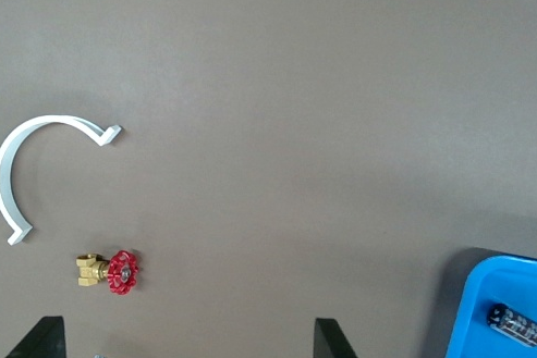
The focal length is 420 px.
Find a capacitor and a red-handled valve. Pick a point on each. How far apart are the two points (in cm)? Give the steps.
Capacitor: pixel (514, 325), depth ≈ 45.0 cm
Red-handled valve: pixel (112, 272), depth ≈ 48.4 cm
Offset across the image ≈ 44.2 cm
Depth offset = 48.4 − 45.0 = 3.4 cm
Distance = √(offset across the image² + depth offset²) = √(44.2² + 3.4²) = 44.3 cm
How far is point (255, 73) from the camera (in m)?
0.482
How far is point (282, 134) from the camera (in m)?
0.487
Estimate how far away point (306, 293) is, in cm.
50.8
